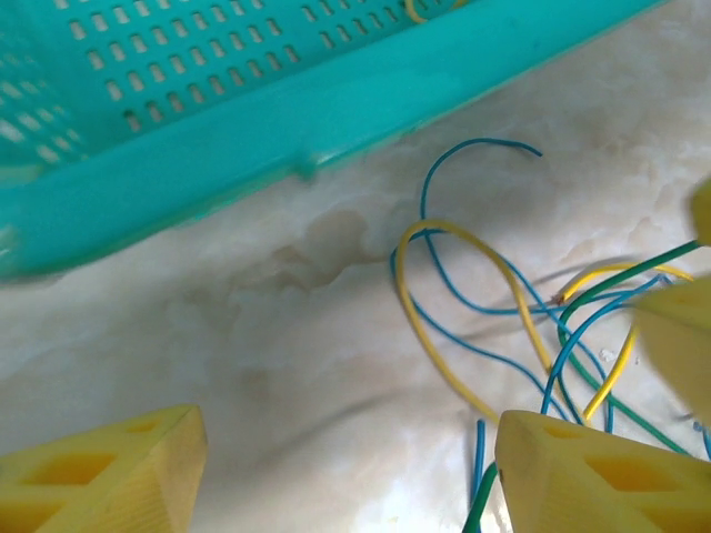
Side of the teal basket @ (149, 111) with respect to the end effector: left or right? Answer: Left.
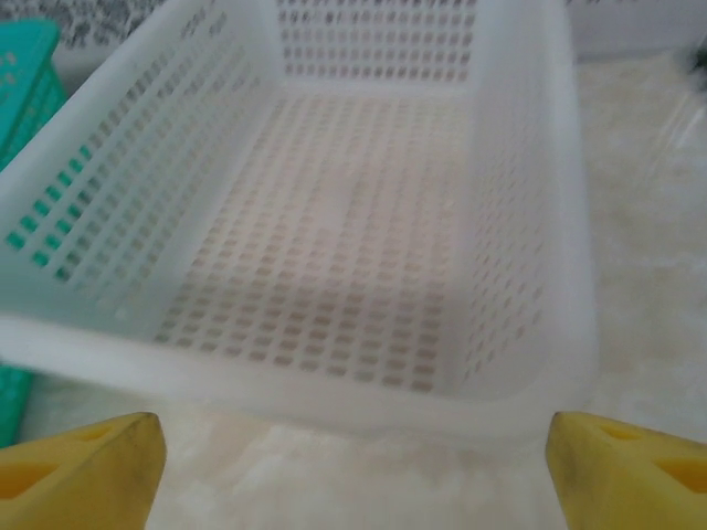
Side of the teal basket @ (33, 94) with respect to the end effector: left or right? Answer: Left.
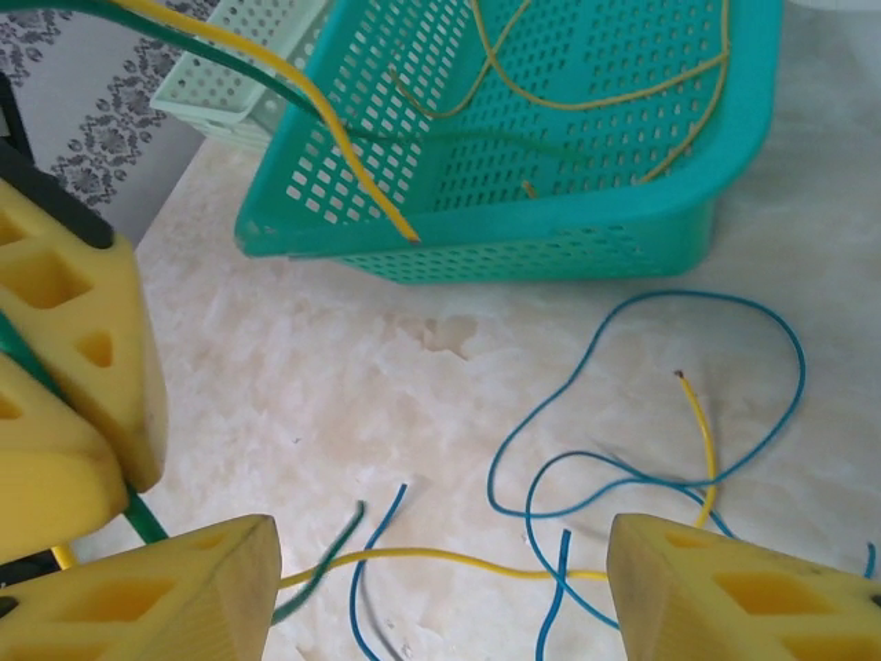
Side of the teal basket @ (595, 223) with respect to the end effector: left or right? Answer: Right.
